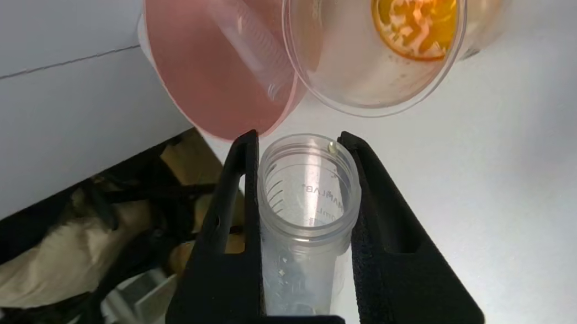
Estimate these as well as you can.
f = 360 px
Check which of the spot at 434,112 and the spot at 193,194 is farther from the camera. The spot at 193,194 sits farther back.
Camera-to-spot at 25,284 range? Roughly 85.2 centimeters.
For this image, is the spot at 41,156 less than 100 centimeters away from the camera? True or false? True.
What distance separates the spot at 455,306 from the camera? It's 6.8 centimeters away.
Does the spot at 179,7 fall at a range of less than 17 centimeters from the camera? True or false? False.
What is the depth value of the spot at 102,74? Close to 43.9 centimeters.
